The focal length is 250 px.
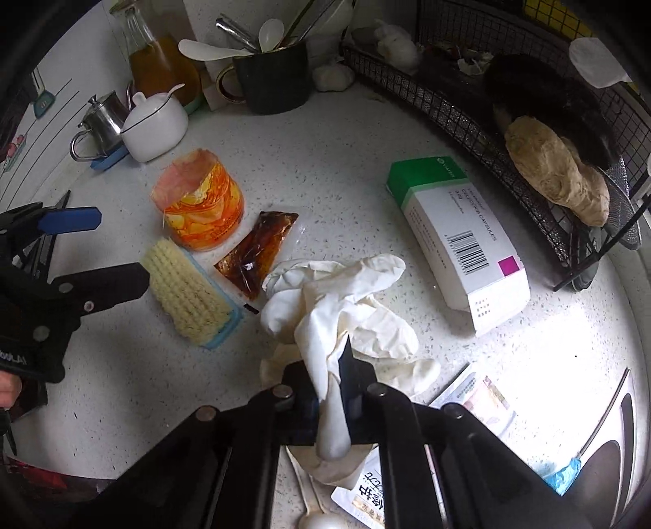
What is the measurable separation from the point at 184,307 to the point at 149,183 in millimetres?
199

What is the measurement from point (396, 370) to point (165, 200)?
0.168 m

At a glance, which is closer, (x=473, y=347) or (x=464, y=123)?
(x=473, y=347)

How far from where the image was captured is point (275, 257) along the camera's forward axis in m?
0.160

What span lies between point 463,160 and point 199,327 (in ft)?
0.845

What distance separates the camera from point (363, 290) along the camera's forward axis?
0.107 metres

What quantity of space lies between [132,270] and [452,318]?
0.177 m

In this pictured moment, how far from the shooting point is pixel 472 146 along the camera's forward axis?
0.554 feet

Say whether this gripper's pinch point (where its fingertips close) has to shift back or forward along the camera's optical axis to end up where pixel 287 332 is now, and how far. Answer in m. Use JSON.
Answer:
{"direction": "back", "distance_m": 0.020}

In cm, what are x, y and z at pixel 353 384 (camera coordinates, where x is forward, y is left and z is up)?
(7.9, -0.9, -3.7)

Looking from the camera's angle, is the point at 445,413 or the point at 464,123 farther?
the point at 464,123

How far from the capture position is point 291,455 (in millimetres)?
114

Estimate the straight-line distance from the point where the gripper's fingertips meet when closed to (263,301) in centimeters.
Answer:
5.3

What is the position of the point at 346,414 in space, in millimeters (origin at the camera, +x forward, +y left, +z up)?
(71, -6, -45)

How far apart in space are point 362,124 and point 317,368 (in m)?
0.240

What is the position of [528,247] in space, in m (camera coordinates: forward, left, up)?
(0.155, -0.167, 0.024)

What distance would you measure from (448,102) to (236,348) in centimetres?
26.3

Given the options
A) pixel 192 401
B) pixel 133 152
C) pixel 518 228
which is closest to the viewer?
pixel 192 401

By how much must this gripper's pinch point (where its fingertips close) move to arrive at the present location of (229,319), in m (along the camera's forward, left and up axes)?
(0.008, 0.059, 0.011)

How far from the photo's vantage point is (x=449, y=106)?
165mm

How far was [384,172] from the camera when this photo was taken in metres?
0.192

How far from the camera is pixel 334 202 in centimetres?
18.2

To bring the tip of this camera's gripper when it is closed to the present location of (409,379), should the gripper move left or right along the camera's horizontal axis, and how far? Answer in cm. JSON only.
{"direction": "right", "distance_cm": 3.7}

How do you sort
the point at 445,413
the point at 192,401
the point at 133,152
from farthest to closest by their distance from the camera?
1. the point at 133,152
2. the point at 192,401
3. the point at 445,413

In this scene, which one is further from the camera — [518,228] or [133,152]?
[133,152]

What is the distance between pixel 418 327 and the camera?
0.141 m

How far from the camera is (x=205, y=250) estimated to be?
0.549ft
